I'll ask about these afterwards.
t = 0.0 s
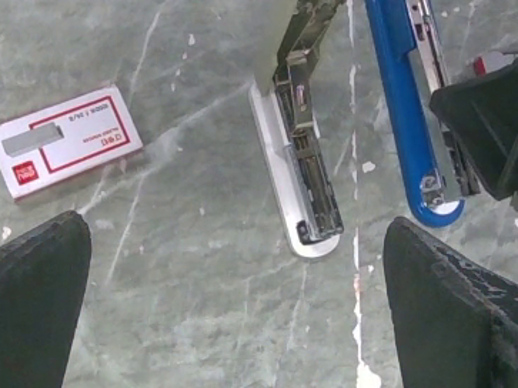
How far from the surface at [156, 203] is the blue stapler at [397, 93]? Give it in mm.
About 161mm apart.
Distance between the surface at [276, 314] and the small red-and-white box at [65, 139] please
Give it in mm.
Approximately 147mm.
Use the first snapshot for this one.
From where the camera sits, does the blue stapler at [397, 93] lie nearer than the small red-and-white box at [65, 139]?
No
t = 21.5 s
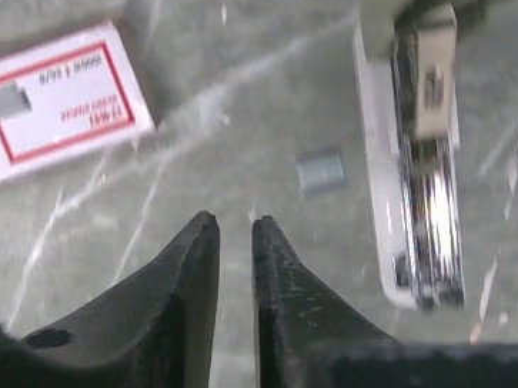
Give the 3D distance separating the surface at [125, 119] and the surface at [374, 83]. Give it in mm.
About 80mm, straight-line.
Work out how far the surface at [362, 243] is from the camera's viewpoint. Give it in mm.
Around 228mm.
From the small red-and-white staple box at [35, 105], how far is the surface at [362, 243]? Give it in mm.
I get 123mm.
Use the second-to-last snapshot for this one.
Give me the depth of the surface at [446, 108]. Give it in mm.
About 321mm from the camera.
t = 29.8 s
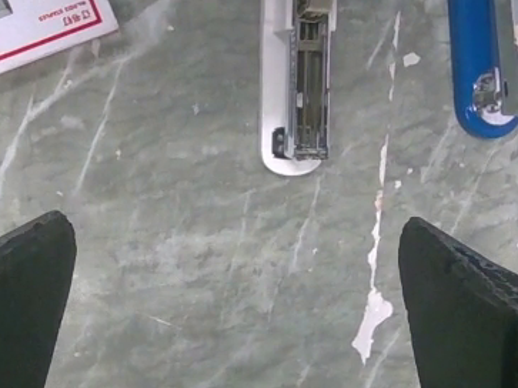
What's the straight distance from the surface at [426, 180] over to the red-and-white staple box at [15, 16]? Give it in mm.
Around 200mm, point to point.
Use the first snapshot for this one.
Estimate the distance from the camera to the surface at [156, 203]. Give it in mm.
I'd say 333mm.
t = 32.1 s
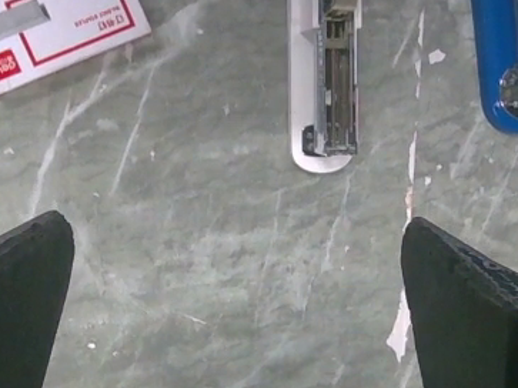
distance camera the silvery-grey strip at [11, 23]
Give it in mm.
About 235mm from the camera.
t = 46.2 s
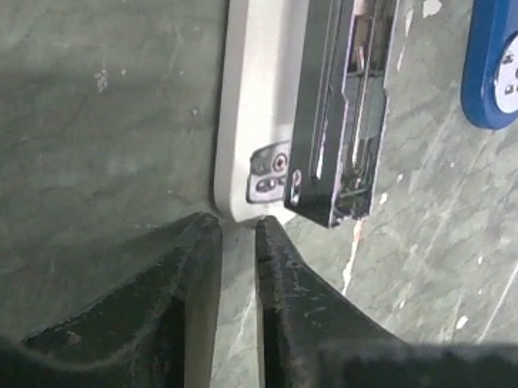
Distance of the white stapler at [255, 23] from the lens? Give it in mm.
Depth: 129mm.
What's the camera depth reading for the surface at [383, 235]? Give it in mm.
204mm or so.
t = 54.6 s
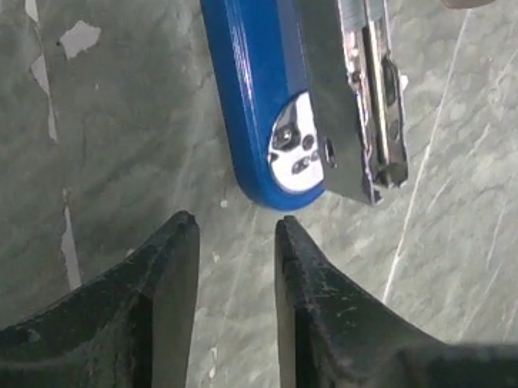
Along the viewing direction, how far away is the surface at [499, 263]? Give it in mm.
295mm or so.
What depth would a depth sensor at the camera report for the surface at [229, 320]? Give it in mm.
The camera is 183mm from the surface at [229, 320].
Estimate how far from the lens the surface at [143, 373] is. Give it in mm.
Its depth is about 89mm.
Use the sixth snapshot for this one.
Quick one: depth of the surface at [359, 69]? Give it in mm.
Roughly 134mm.
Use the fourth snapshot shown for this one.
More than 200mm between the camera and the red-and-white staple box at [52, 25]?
Yes
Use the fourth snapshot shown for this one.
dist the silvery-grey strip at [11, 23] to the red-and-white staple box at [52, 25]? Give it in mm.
roughly 15mm
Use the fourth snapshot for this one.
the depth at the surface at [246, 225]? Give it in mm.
I'd estimate 286mm.
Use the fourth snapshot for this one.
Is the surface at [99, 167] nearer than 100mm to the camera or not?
No
